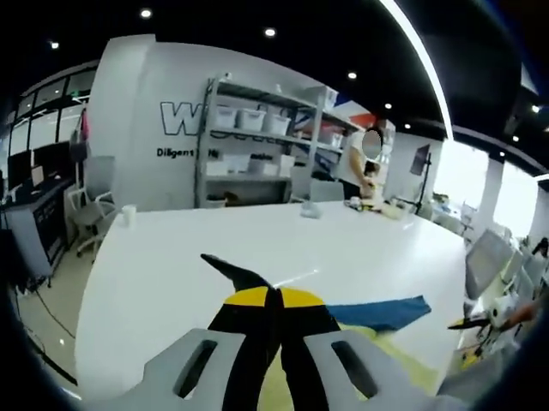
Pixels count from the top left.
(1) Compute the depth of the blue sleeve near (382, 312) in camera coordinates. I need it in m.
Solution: 0.383 m.
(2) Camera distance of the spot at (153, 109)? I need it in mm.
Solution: 1701 mm.
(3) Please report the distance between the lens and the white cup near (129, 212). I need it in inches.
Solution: 22.3 in.
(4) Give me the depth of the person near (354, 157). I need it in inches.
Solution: 64.1 in.
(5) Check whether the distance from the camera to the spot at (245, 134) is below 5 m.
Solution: Yes.
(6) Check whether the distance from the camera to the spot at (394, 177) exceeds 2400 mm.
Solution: Yes.
